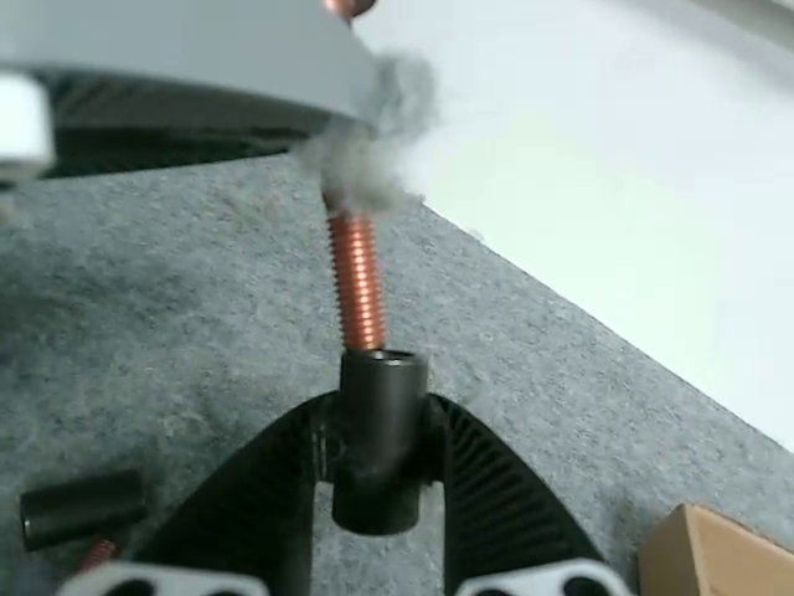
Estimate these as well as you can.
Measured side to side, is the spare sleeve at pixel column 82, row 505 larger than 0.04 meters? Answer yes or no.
No
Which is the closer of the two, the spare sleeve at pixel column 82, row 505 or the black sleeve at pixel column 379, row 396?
The black sleeve
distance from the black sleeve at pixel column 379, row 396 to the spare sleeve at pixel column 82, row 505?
0.128 meters
